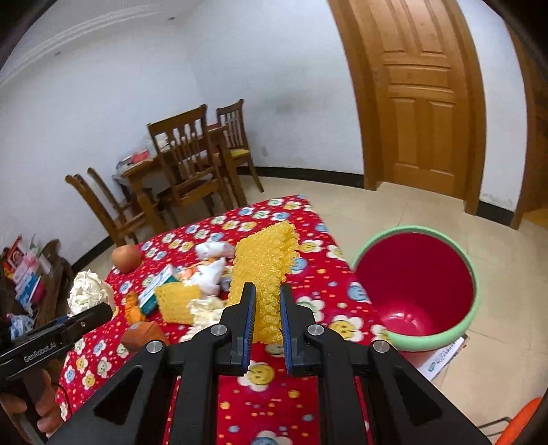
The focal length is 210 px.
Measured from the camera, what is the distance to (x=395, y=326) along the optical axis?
405 millimetres

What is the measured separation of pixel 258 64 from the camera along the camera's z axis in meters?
1.539

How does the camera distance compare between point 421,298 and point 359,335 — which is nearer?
point 359,335

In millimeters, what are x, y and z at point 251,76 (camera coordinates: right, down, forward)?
(-181, -1576, 1687)

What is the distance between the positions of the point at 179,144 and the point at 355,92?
1261mm

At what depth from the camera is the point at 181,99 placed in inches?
85.79

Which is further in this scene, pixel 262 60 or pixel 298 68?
pixel 262 60

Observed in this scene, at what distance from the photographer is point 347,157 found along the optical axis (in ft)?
5.220

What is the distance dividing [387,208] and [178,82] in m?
2.821

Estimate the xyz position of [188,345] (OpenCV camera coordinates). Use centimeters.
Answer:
(-3.0, 4.1, 6.7)

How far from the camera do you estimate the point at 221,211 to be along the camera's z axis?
6.264 feet

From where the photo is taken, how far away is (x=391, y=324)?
0.413 m

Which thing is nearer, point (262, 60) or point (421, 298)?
point (421, 298)

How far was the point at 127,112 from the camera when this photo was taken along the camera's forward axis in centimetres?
174.5

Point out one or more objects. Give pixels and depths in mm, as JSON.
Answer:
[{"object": "red bin", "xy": [414, 288], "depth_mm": 392}]

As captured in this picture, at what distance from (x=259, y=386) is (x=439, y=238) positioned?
1.254ft

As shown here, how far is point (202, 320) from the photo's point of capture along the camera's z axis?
221mm

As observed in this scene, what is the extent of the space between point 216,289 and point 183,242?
235mm
